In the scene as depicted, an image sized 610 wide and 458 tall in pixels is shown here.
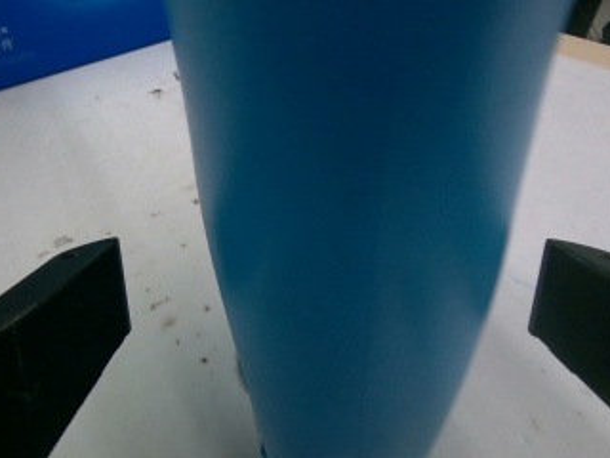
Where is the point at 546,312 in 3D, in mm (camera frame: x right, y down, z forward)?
(52, 18, 91)

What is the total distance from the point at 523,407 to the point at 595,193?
11.8 centimetres

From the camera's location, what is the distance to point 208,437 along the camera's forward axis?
12.4 cm

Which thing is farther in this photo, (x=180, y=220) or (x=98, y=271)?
(x=180, y=220)

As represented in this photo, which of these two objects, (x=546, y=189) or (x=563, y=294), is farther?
(x=546, y=189)

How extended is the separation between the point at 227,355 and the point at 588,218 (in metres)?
0.161

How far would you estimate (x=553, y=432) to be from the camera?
12.2cm

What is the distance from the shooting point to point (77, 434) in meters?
0.126

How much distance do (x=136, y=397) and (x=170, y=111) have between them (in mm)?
191

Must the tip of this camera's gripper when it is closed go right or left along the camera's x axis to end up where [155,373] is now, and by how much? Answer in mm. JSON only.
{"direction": "left", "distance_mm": 56}

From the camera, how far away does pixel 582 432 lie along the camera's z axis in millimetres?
122

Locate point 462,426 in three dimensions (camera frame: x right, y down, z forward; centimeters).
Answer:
(4.7, 5.9, 12.4)

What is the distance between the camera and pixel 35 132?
10.12 inches

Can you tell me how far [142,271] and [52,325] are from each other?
109 millimetres

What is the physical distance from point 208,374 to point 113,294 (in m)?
0.063

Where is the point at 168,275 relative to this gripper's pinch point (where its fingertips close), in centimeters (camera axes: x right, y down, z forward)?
(-6.1, 1.3, 5.7)

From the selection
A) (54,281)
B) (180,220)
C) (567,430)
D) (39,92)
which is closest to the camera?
(54,281)

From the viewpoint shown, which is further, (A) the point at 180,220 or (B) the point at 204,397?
(A) the point at 180,220

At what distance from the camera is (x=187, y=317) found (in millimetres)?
155

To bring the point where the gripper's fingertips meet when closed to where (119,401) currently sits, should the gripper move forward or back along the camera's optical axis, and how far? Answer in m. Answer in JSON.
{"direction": "forward", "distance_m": 0.020}

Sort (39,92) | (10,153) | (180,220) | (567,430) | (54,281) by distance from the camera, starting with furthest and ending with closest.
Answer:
(39,92), (10,153), (180,220), (567,430), (54,281)

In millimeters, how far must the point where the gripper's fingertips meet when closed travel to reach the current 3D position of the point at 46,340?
67

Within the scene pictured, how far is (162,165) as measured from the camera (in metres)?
0.226

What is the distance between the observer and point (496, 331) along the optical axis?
14.6cm

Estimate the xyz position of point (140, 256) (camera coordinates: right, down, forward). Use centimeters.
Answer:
(-7.2, 1.2, 17.8)

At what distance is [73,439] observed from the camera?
125mm

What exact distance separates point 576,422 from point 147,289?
15.3 cm
